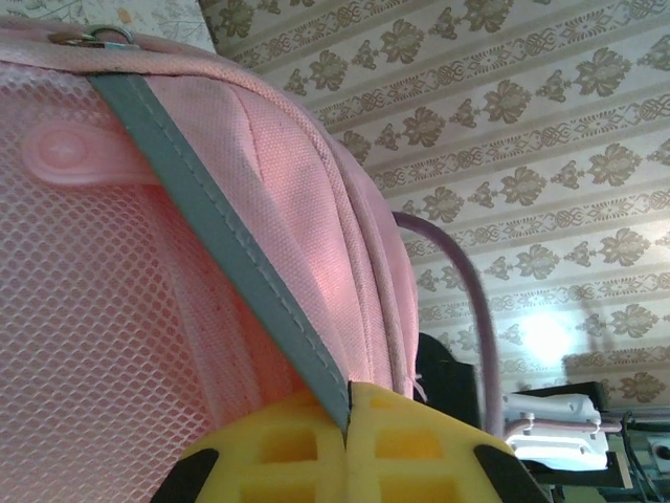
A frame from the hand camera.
Input: How far into the scene is the point at (399, 166), counting from the camera, in cm?
Output: about 73.7 cm
Input: what's the real distance the point at (472, 249) to the point at (624, 75)
Use cm.
Output: about 34.7 cm
Input: How far does the point at (403, 83) lie from the point of view of this shot, in cm?
Output: about 68.6 cm
Input: i need the depth for the point at (624, 75)
Use cm.
Output: about 59.6 cm
Input: What's the depth of the point at (450, 161) in this frame, in cm?
Output: about 71.0 cm
Input: Which has the lower depth value, the point at (515, 433) or the point at (472, 249)?
Output: the point at (515, 433)
Input: Length of the straight line joining the point at (515, 433) and the point at (450, 161), in cm?
Output: about 50.9 cm
Input: What's the camera depth reading for the point at (442, 458), in cm?
Output: about 6.2 cm
